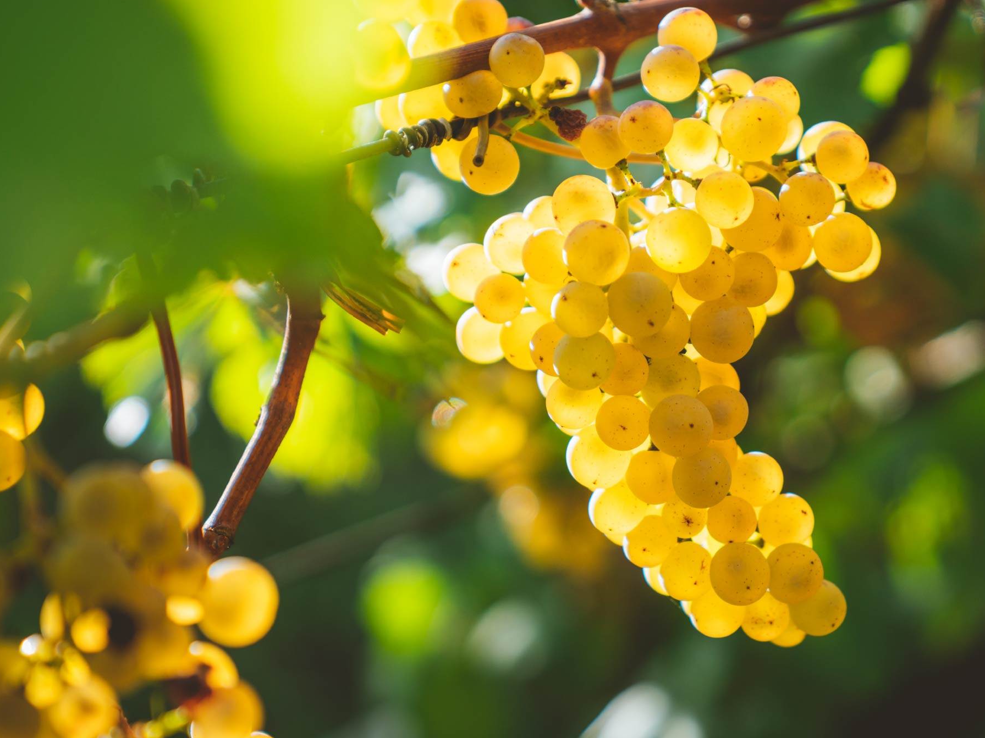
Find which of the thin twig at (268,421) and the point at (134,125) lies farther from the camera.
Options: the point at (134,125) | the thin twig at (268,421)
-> the thin twig at (268,421)
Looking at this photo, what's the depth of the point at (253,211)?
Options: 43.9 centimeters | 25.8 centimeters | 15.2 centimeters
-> 15.2 centimeters
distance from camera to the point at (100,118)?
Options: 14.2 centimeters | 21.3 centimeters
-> 14.2 centimeters
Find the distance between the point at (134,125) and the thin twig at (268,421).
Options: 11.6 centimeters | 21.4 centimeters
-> 11.6 centimeters
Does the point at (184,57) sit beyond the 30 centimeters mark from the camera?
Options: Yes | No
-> No
